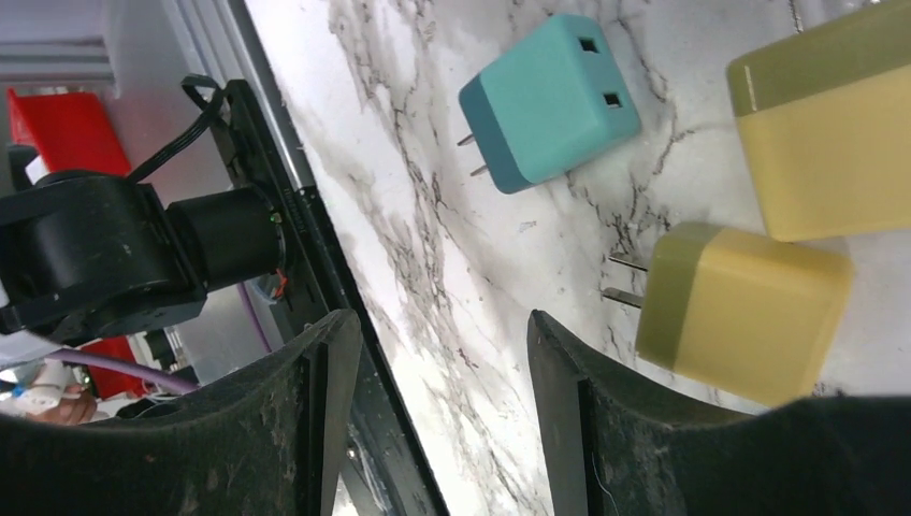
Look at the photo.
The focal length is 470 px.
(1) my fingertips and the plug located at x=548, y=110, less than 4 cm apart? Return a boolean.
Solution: false
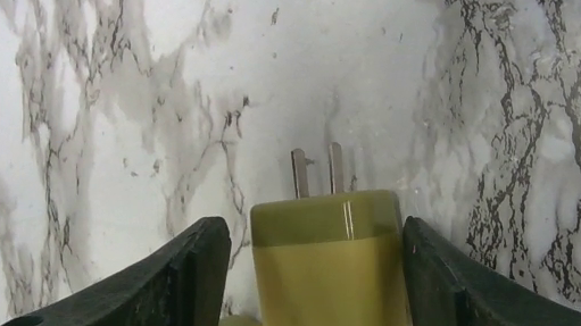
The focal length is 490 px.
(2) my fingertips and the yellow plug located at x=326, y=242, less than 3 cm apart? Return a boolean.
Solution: true
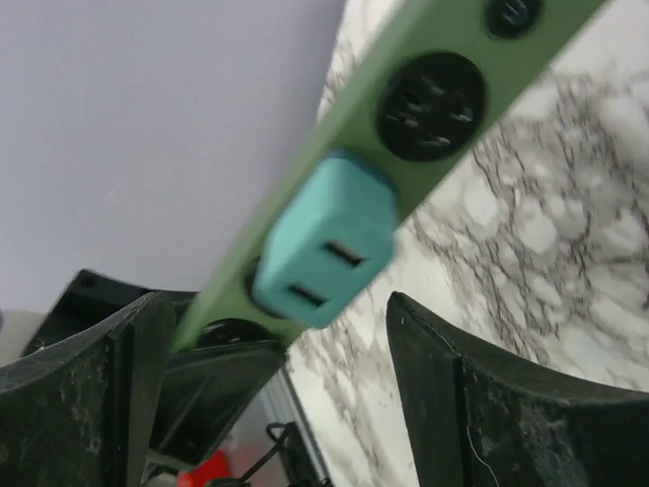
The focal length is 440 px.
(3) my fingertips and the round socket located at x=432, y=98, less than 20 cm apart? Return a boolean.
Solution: true
